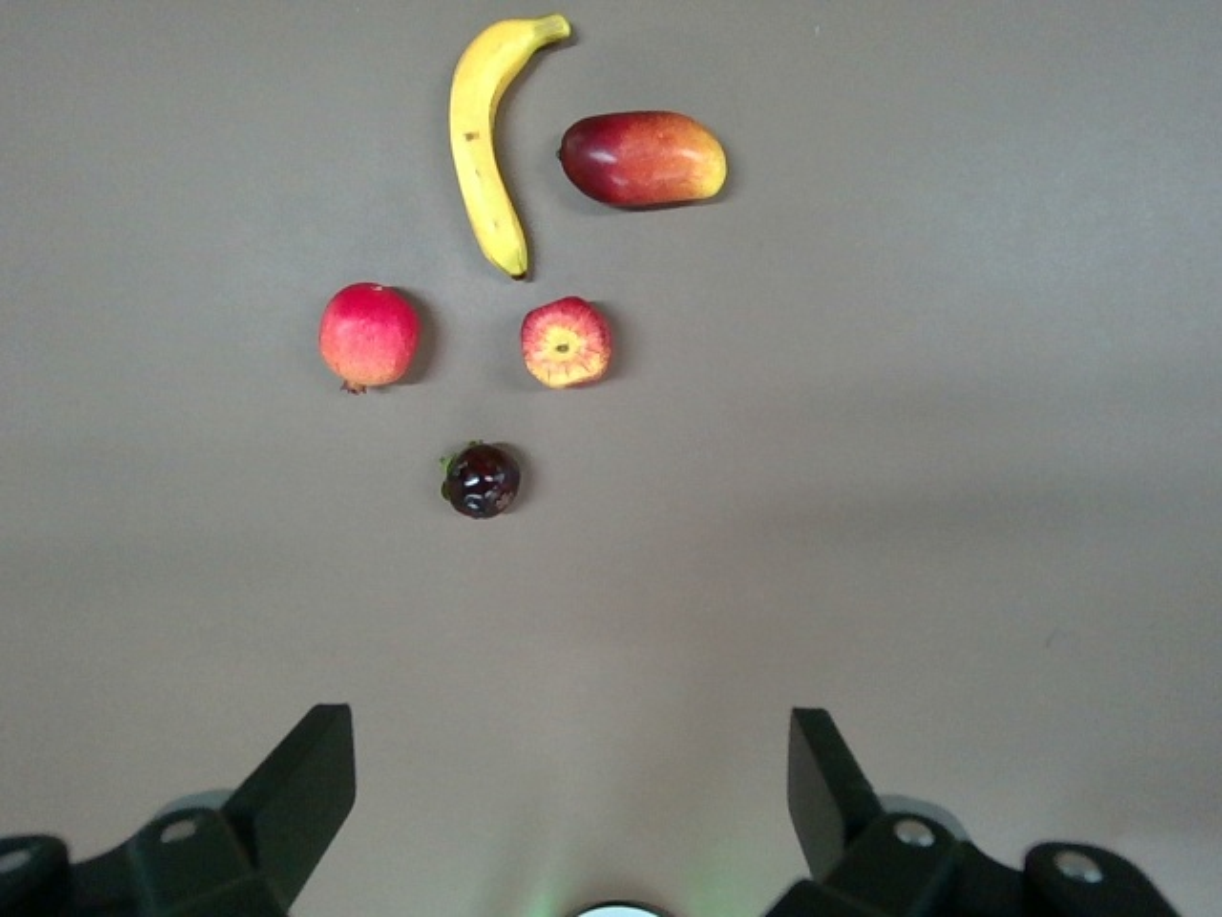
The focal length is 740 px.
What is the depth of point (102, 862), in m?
0.106
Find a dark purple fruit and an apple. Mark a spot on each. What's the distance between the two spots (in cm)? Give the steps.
Dark purple fruit: at (480, 480), depth: about 58.7 cm
Apple: at (568, 342), depth: about 54.9 cm
Offset across the image: about 12.5 cm
Depth offset = 58.7 - 54.9 = 3.8 cm
Total distance = sqrt(offset across the image^2 + depth offset^2) = sqrt(12.5^2 + 3.8^2) = 13.1 cm
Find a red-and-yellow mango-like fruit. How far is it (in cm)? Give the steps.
Location: (644, 157)
Edges: (562, 166), (724, 153)
Span in the image = sqrt((724 - 562)^2 + (166 - 153)^2) = 163 px
Physical span: about 11.8 cm
Depth = focal length * physical span / span in the image = 740 * 11.8 / 163 = 53.6 cm
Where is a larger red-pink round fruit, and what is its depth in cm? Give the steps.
Location: (367, 335)
Edges: (371, 283), (371, 386)
Span in the image = 386 - 283 = 103 px
Physical span: about 7.8 cm
Depth = focal length * physical span / span in the image = 740 * 7.8 / 103 = 56.0 cm
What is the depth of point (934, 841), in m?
0.102
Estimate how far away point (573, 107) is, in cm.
57.1
